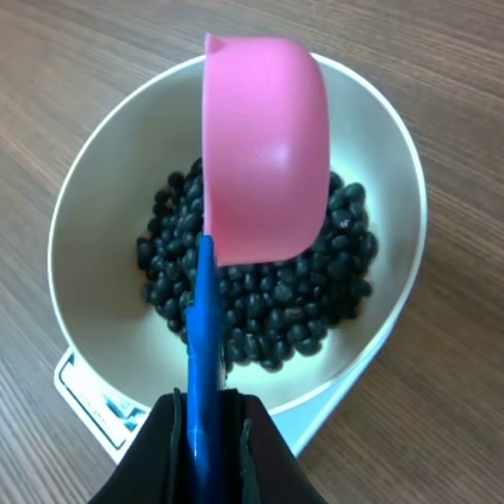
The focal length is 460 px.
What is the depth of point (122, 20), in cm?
40.6
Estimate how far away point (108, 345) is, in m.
0.21
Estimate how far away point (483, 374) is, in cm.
22.5
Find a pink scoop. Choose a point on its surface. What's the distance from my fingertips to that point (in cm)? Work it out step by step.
Where the fingertips would meet: at (211, 417), depth ≈ 9.5 cm
Pink scoop: at (265, 126), depth ≈ 12.0 cm
Ahead = object depth - fingertip depth = 12.0 - 9.5 = 2.5 cm
Right of the fingertips ≈ 1.4 cm
Down from the fingertips ≈ -6.8 cm
Distance = sqrt(ahead^2 + right^2 + down^2) = sqrt(2.5^2 + 1.4^2 + (-6.8)^2) = 7.4 cm
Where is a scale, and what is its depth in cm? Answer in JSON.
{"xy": [112, 419], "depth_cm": 27.6}
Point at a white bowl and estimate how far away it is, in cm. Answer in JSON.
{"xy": [143, 144], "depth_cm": 24.7}
